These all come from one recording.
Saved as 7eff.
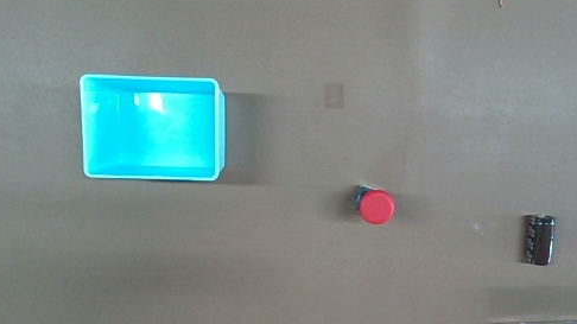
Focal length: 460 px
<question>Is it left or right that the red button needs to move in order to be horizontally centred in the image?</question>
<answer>left</answer>
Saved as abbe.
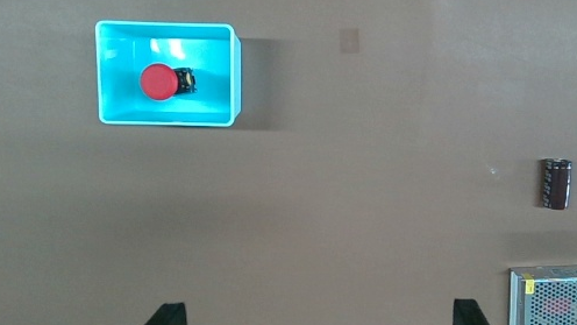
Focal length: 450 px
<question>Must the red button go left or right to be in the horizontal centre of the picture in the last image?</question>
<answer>right</answer>
